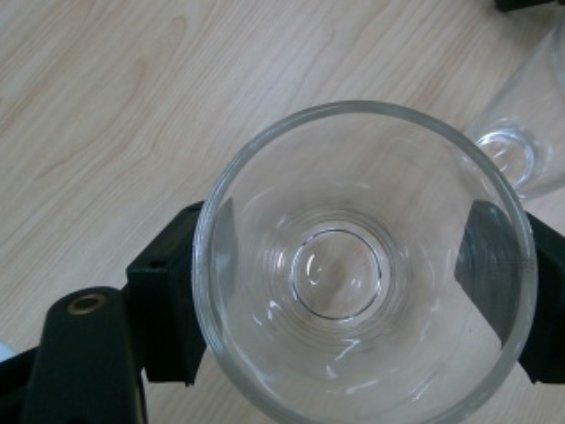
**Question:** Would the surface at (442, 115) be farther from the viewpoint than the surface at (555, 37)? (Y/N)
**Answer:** Y

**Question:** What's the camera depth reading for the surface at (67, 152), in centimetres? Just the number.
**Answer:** 25.4

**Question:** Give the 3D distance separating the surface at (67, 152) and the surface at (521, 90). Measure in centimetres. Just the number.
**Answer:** 25.8

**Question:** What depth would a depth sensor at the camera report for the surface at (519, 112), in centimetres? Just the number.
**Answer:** 16.1

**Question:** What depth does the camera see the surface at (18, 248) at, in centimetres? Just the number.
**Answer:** 24.2

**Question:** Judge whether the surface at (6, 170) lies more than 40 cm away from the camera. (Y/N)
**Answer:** N

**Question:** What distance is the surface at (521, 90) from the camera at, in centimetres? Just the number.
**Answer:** 15.6

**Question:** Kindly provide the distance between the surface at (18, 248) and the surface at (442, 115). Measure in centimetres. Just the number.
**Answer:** 27.5

